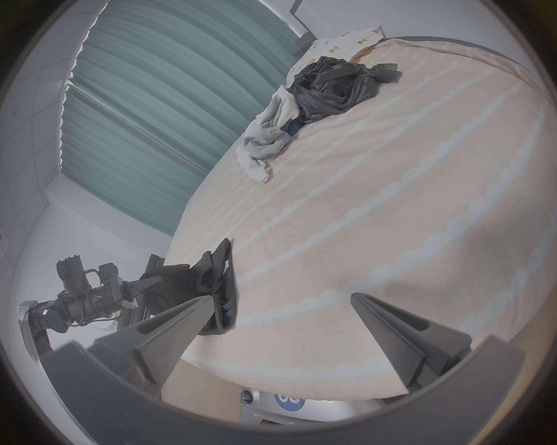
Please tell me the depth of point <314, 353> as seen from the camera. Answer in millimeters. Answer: 124 millimeters
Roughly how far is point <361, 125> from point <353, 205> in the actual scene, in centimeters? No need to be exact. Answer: 17 centimeters
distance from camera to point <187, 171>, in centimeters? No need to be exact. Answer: 165 centimeters
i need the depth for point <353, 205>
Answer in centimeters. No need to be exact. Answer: 18 centimeters
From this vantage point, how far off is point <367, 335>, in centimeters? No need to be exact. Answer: 10 centimeters
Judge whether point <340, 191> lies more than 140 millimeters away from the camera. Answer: yes
